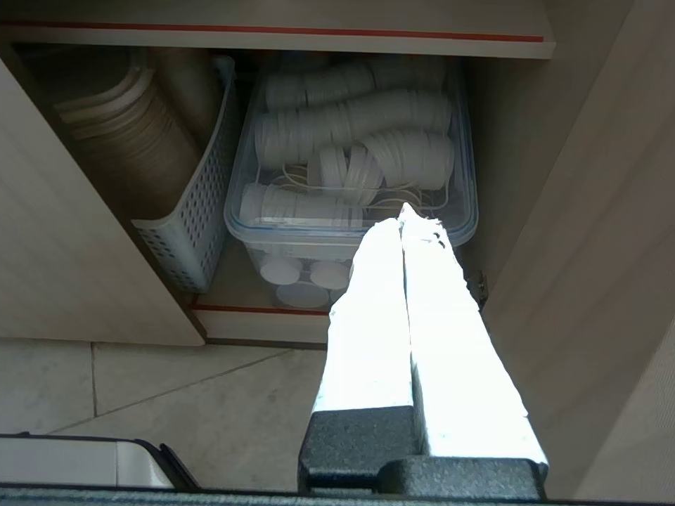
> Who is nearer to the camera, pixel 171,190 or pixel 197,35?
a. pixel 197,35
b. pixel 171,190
a.
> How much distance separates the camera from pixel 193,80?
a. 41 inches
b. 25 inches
b.
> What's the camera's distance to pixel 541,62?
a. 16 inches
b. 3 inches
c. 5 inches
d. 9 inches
a.
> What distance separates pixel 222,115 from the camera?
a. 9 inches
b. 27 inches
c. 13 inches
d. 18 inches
b.
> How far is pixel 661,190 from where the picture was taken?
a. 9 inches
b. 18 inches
a.
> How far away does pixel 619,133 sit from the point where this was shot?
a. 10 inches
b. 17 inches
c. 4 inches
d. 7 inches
a.
